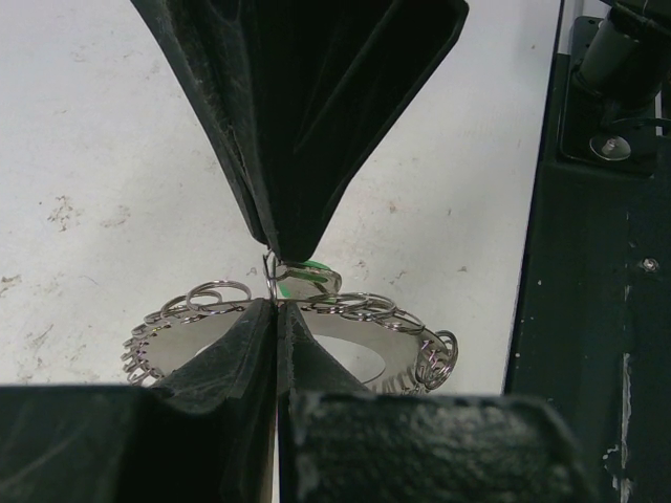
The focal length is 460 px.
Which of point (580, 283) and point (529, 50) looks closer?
point (580, 283)

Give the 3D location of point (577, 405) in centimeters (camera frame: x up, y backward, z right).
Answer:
(-9.1, -28.1, 14.3)

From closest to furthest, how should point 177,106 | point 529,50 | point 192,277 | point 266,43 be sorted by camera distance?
point 266,43
point 192,277
point 177,106
point 529,50

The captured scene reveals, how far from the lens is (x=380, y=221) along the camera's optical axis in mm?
351

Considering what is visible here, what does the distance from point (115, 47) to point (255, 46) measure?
47.7cm

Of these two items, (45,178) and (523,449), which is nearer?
(523,449)

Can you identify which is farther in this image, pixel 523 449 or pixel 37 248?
pixel 37 248

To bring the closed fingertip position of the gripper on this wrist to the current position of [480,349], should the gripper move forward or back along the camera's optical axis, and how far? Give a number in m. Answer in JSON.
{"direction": "forward", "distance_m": 0.151}

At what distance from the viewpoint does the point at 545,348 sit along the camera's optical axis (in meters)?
0.300

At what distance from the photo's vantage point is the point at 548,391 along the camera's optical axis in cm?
28.5

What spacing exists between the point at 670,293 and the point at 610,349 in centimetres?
6.3

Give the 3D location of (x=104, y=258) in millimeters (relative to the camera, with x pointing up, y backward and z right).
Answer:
(-5, -328, -175)

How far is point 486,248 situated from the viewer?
34.0 centimetres

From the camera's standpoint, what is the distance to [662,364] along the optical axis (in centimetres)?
29.4

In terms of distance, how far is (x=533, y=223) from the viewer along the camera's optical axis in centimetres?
35.2

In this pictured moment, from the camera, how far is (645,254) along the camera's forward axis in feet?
1.103

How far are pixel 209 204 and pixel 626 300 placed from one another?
30.4 cm

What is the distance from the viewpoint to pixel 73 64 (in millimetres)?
453

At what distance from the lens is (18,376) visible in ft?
0.915

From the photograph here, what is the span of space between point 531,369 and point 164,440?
0.290 metres

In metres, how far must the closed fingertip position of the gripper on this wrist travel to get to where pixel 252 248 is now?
0.193

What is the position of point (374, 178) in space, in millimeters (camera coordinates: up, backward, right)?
(59, -373, 31)

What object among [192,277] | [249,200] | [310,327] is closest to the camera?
[249,200]

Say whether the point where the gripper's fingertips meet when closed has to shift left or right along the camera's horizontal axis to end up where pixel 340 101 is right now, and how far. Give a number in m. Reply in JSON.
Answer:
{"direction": "right", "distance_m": 0.020}

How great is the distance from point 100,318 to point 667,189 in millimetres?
432

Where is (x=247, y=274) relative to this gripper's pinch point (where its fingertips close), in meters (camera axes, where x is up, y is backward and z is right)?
(0.003, -0.176, -0.044)

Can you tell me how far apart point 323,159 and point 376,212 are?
241mm
